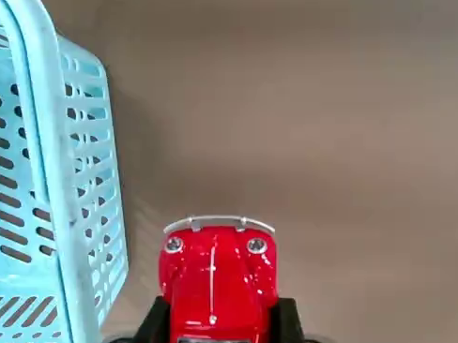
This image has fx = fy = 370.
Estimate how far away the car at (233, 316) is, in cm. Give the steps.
True size ~ 3.6 cm
Edges: (169, 316), (270, 316)
Apparent size = 270 - 169 = 101 px
Depth = focal length * true size / apparent size = 370 * 3.6 / 101 = 13.2 cm
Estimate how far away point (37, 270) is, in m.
0.419
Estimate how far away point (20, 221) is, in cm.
40.5
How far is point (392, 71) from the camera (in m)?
0.362
